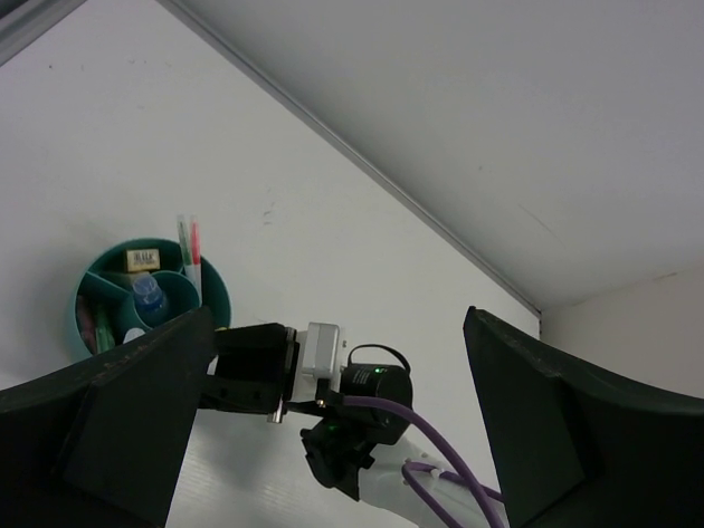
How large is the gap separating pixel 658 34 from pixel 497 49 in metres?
0.218

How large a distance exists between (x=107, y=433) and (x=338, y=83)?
0.794m

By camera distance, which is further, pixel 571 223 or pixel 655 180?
pixel 571 223

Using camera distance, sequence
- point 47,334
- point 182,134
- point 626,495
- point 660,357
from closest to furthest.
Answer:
point 626,495 → point 47,334 → point 182,134 → point 660,357

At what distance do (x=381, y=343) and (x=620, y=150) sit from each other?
0.547 m

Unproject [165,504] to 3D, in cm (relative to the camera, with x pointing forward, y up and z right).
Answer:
(11.4, -6.3, -4.9)

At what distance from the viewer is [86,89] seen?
0.556 m

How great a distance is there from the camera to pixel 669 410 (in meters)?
0.060

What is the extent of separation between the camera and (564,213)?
91.7 cm

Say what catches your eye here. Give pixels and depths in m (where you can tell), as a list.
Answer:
- small eraser [142,261]: 0.451 m
- cup [216,281]: 0.484 m
- blue-capped clear tube [148,296]

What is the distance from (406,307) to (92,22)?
2.094 feet

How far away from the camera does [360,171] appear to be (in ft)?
2.781

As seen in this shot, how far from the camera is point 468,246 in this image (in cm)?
105.0

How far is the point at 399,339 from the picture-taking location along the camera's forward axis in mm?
753

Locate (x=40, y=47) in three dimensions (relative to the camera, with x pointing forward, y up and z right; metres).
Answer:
(0.536, 0.265, -0.381)

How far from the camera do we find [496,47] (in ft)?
2.236

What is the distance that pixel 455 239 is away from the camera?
1008 millimetres

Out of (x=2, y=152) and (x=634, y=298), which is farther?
(x=634, y=298)
